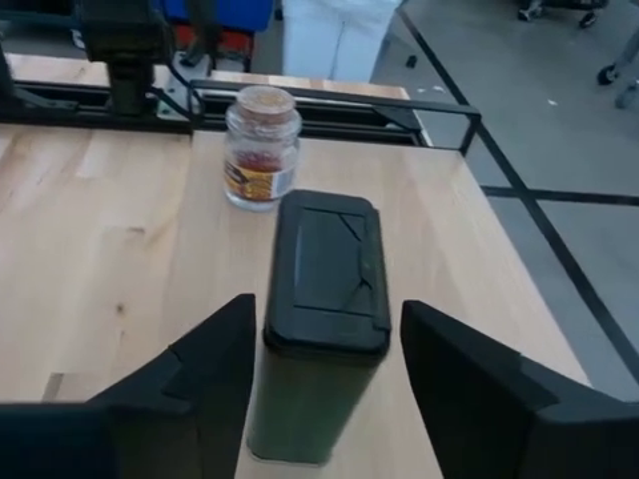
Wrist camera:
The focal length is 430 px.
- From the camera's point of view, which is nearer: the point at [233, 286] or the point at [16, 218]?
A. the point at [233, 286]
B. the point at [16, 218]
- A. the point at [233, 286]
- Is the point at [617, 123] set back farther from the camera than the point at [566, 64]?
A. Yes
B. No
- B. No
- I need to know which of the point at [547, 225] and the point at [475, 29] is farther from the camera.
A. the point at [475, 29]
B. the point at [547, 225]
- A. the point at [475, 29]
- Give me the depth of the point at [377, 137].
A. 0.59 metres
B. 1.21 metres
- A. 0.59 metres
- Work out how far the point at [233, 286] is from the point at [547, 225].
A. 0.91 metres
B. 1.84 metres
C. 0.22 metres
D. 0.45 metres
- B. 1.84 metres
